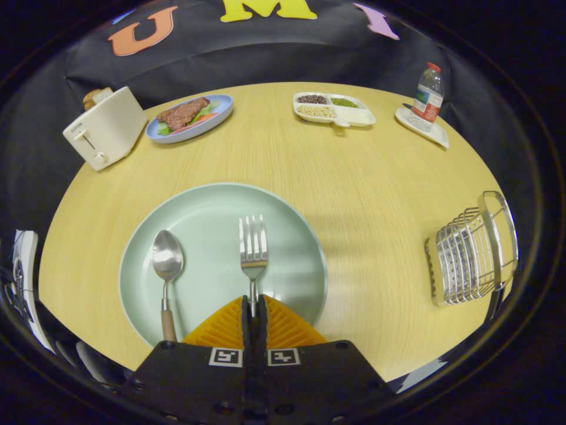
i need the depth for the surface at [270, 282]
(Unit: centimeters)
16.3

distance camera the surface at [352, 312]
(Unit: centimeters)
14.9

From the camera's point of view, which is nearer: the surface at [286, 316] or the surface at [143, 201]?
surface at [286, 316]

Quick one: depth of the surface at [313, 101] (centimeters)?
36.0

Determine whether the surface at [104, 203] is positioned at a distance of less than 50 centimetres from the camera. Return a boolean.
True

